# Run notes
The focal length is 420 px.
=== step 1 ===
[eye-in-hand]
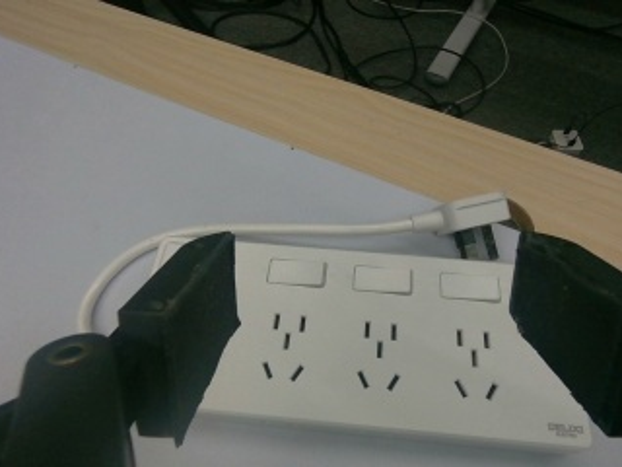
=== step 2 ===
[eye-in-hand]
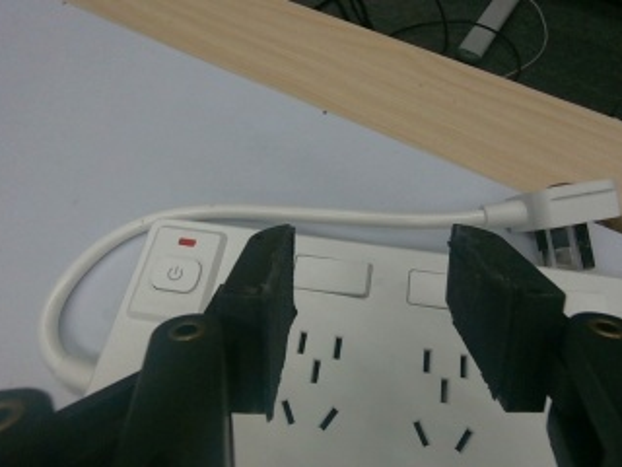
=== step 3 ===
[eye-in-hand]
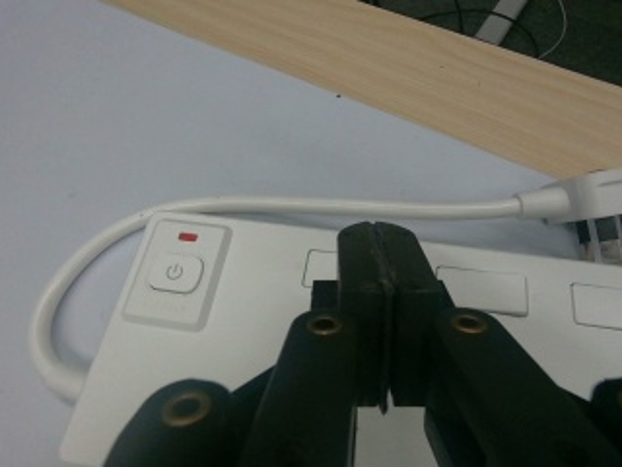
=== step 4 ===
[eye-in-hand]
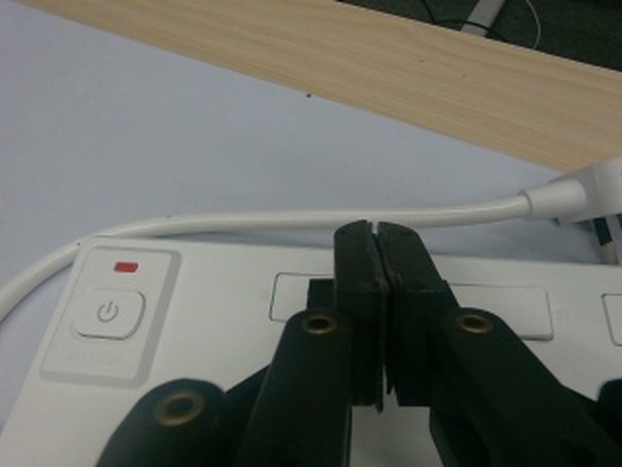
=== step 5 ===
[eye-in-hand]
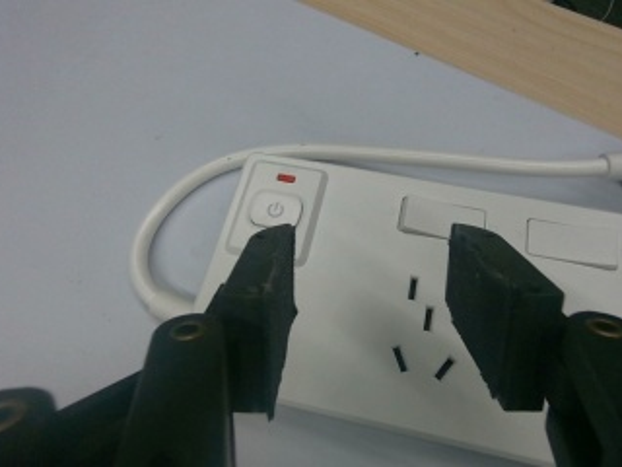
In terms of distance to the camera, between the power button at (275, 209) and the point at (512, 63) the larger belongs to the point at (512, 63).
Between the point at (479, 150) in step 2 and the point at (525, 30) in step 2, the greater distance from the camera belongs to the point at (525, 30) in step 2.
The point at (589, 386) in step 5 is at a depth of 6cm.
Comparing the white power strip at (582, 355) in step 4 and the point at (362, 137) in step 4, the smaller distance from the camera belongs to the white power strip at (582, 355) in step 4.
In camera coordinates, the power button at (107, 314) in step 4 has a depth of 12cm.
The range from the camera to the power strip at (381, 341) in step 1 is 20cm.
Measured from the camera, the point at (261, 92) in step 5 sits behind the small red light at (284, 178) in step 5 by 5cm.
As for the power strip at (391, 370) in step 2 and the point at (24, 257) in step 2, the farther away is the point at (24, 257) in step 2.
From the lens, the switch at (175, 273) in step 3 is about 15cm away.
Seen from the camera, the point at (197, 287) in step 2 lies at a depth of 16cm.
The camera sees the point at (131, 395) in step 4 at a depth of 11cm.
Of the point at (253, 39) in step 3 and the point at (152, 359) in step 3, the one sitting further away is the point at (253, 39) in step 3.
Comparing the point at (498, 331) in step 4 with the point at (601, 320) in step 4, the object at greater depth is the point at (601, 320) in step 4.
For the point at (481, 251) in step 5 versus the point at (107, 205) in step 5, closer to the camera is the point at (481, 251) in step 5.
